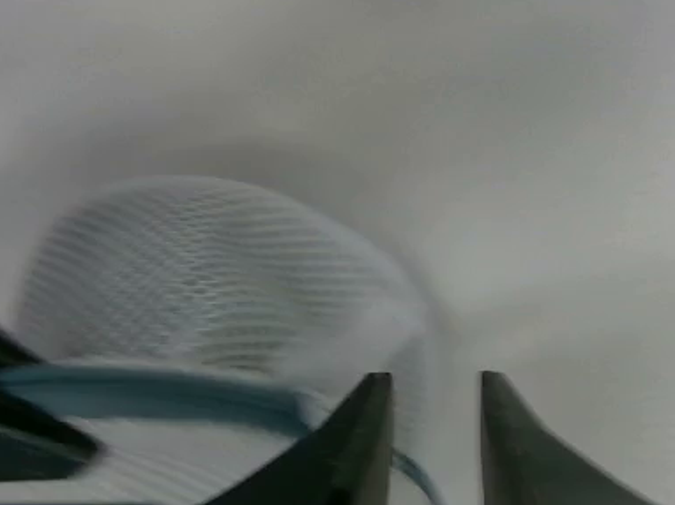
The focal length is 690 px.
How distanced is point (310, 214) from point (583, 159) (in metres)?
0.10

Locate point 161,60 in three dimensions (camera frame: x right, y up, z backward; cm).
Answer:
(-6.8, 7.5, -28.9)

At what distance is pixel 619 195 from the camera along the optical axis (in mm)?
225

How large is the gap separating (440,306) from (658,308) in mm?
80

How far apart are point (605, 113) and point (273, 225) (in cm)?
12.3

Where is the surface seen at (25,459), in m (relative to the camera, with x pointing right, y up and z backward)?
(-0.068, -0.046, -0.157)

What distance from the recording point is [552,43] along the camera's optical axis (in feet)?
0.73

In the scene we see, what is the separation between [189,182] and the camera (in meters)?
0.28

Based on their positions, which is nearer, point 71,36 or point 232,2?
point 232,2

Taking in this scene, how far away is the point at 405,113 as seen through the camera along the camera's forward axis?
0.822ft

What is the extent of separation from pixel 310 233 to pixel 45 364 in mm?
119

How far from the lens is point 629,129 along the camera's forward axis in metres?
0.22

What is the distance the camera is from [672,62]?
0.21 metres

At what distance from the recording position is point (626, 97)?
0.710 ft

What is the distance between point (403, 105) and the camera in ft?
0.82

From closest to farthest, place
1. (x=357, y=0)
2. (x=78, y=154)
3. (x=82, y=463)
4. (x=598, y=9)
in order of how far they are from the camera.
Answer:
(x=82, y=463)
(x=598, y=9)
(x=357, y=0)
(x=78, y=154)

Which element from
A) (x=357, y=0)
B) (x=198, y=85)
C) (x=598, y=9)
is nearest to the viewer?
(x=598, y=9)

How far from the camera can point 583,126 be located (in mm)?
224

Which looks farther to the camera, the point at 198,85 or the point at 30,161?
the point at 30,161

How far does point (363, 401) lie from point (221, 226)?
14.9 cm

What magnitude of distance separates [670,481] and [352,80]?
0.19 m

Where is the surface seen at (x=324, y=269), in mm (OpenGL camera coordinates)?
(-4, -6, -254)
